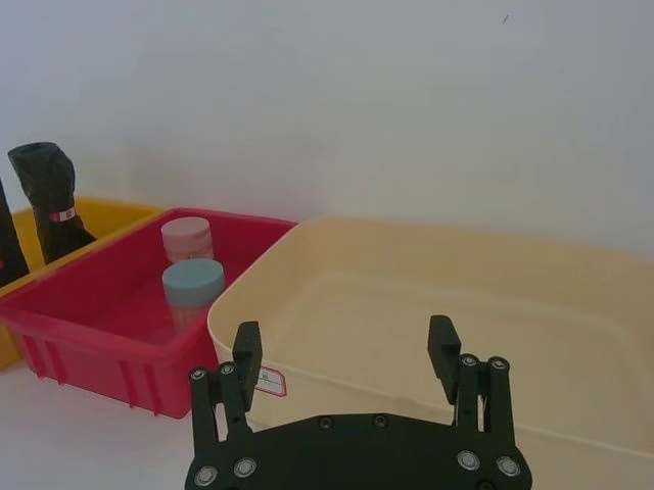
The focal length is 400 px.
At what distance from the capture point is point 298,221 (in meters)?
0.484

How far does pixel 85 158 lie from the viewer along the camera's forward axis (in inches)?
20.82

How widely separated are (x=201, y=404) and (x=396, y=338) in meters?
0.276

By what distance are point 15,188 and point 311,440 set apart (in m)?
0.656

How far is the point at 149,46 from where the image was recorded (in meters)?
0.442

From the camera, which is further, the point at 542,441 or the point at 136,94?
the point at 136,94

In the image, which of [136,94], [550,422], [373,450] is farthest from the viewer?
[136,94]

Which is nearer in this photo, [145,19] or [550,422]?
[550,422]

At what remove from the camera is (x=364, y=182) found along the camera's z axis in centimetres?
44.6

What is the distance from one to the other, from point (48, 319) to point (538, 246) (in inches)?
17.21

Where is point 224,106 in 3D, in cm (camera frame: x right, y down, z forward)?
(-11.8, -15.6, 45.1)

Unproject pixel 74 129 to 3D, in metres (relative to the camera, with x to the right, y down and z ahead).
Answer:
(-0.329, -0.150, 0.514)

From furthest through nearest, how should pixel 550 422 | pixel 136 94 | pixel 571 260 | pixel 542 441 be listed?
pixel 136 94 → pixel 571 260 → pixel 550 422 → pixel 542 441

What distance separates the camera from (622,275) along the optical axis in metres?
0.381

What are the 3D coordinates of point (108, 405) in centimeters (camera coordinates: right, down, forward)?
(-17.2, 12.6, 31.1)

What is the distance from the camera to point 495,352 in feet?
1.183

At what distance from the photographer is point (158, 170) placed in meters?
0.507

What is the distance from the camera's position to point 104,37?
45.0 cm

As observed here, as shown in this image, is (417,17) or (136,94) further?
(136,94)

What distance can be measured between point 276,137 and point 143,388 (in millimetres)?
288

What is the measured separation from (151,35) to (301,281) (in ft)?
1.041

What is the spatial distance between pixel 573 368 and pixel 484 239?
0.473 ft

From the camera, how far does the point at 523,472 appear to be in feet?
0.321
